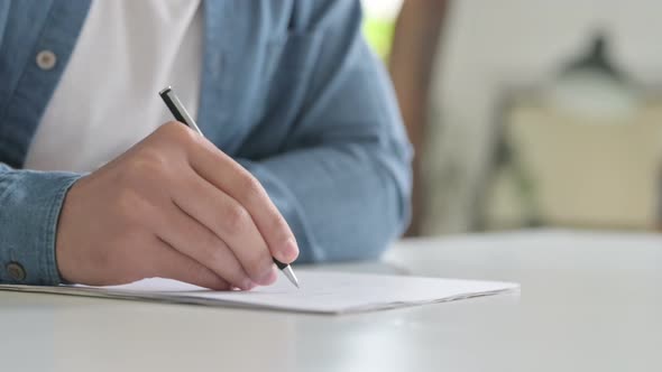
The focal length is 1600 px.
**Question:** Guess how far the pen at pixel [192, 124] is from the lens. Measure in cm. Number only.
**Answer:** 83.3

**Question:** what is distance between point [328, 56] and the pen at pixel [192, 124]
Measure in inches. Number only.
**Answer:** 16.2

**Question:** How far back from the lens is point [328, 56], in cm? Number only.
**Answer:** 123.4

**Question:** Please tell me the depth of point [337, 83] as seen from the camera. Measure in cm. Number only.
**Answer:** 122.7

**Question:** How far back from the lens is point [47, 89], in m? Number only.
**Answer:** 1.022

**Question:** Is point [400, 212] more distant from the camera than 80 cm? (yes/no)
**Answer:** Yes

